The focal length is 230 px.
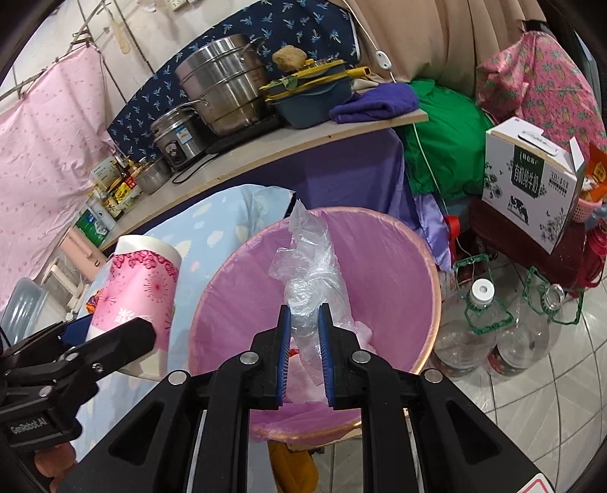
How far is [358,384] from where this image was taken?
6.8cm

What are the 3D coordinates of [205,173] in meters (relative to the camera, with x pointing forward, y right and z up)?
(0.616, -0.291, 0.239)

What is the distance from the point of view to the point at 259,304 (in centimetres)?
30.6

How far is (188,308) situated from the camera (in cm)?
29.4

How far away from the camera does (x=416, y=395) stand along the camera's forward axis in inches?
2.42

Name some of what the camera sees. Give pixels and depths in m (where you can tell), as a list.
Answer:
- pink-lined trash bin (398,273): 0.236 m
- crumpled clear plastic bag (307,273)
- white milk box (531,182)

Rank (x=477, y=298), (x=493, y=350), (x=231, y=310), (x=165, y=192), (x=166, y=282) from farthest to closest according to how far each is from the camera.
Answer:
(x=165, y=192), (x=493, y=350), (x=477, y=298), (x=231, y=310), (x=166, y=282)

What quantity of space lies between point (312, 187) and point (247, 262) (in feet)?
1.329

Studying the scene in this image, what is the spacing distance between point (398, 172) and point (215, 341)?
1.900 ft

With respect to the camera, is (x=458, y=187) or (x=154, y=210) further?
(x=154, y=210)

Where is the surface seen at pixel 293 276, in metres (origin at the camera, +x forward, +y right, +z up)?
(0.137, -0.007, -0.012)

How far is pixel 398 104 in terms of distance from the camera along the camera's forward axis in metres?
0.369

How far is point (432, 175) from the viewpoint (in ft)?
1.825

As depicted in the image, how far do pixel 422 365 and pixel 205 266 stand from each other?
0.323m

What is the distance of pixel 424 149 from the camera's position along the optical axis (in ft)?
1.691

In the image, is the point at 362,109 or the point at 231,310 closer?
the point at 231,310

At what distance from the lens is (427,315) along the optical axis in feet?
0.515

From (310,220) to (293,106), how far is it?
0.474 meters
